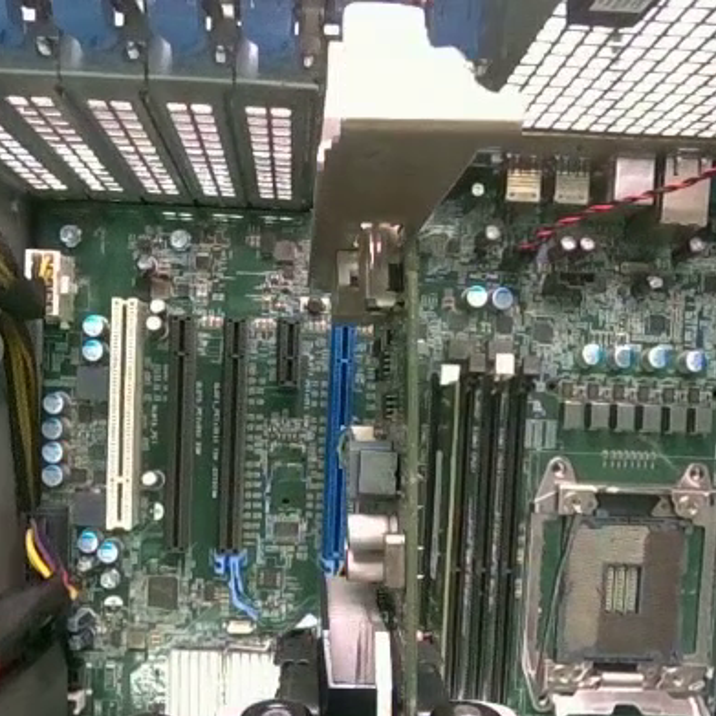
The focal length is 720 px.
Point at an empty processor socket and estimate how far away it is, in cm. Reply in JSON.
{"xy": [627, 586], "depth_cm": 28.6}
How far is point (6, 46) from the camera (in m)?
0.163
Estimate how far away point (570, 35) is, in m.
0.179
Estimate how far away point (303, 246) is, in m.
0.275
